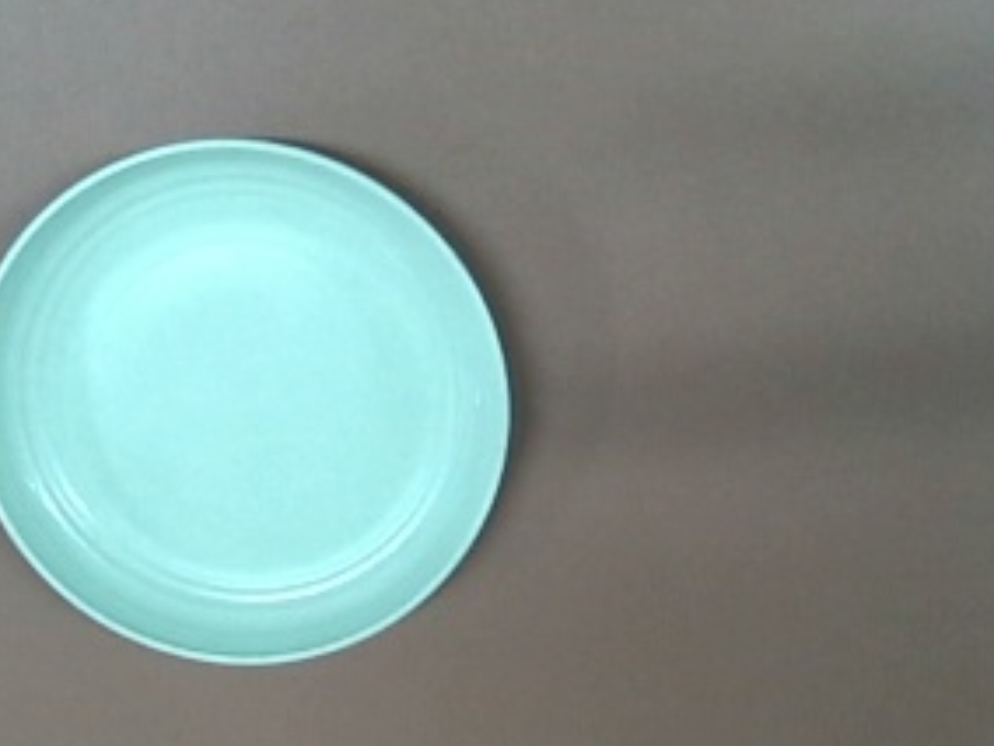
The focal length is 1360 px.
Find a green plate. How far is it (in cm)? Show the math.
Position in the image: (239, 376)
Edges: (45, 210), (429, 594)
Size in the image = √((429 − 45)² + (594 − 210)²) = 543 px
Real size ≈ 19.9 cm
Distance = focal length × real size ÷ size in the image = 1360 × 19.9 ÷ 543 = 49.8 cm
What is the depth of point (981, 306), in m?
0.51
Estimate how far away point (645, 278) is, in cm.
50.6
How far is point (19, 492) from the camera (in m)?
0.52
